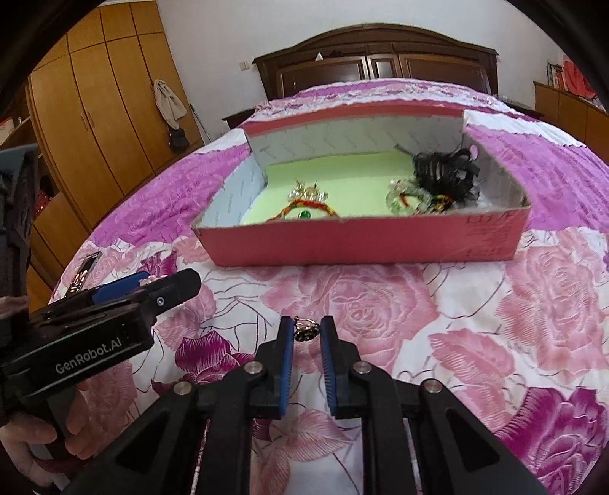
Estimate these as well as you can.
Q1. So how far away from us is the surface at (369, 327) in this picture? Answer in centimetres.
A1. ~13.4 centimetres

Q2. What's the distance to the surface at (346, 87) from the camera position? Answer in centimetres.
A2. ~114.2 centimetres

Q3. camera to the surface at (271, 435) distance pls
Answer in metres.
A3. ~0.096 metres

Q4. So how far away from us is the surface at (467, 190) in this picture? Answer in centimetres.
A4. ~17.2 centimetres

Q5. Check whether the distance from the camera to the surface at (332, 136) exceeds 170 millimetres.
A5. Yes

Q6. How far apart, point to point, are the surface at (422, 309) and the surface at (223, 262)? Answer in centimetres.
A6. ~16.5 centimetres

